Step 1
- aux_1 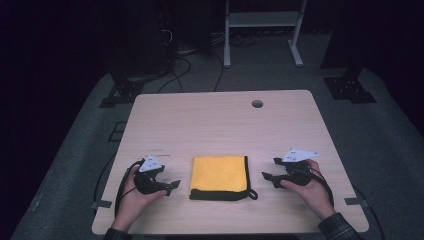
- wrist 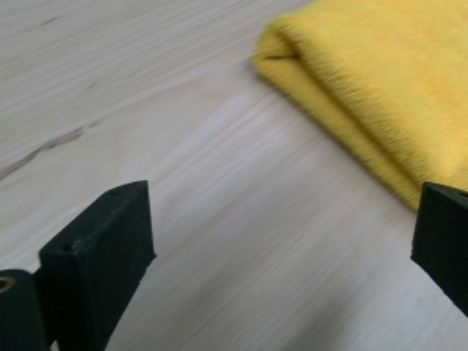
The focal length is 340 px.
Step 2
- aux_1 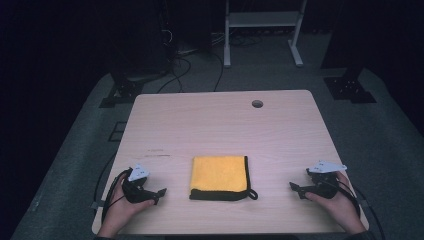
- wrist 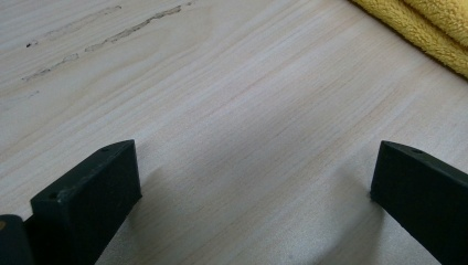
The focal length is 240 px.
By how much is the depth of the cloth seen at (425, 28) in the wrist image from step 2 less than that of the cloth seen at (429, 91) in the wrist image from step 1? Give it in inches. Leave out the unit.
1.3

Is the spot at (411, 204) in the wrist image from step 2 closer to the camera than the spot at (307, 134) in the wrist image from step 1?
Yep

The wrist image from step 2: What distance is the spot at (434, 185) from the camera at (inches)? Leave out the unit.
2.5

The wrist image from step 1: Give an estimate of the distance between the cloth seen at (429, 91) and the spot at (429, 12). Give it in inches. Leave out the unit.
2.7

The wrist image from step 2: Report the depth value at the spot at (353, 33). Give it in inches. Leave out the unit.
5.5

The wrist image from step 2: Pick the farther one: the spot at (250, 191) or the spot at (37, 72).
spot at (37, 72)

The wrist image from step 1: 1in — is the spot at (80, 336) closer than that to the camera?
Nope

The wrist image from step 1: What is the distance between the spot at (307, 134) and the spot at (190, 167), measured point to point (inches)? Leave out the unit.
2.3

